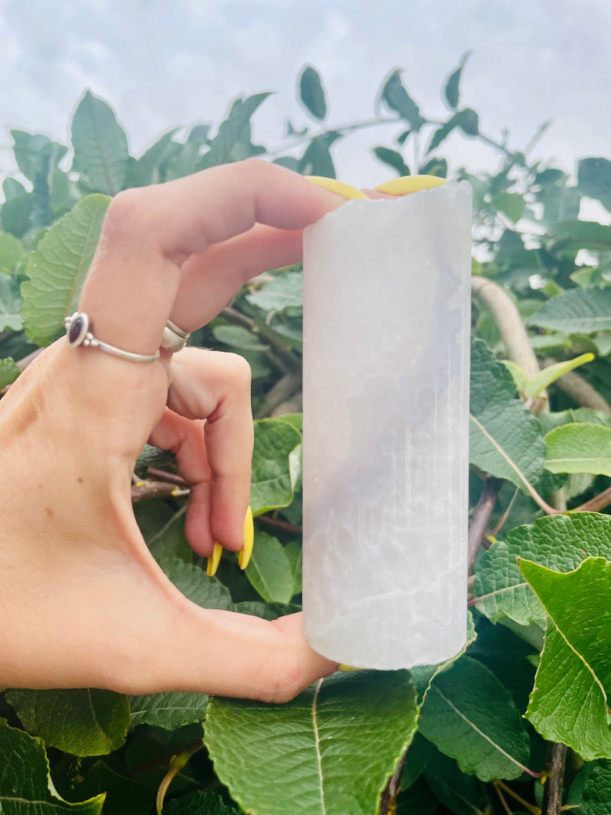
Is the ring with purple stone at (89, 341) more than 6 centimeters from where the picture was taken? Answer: Yes.
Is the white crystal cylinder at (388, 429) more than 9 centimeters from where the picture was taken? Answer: Yes.
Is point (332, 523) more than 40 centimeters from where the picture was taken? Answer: No.
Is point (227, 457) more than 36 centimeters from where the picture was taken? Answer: No.
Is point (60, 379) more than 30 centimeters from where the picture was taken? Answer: No.
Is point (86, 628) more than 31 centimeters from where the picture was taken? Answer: No.
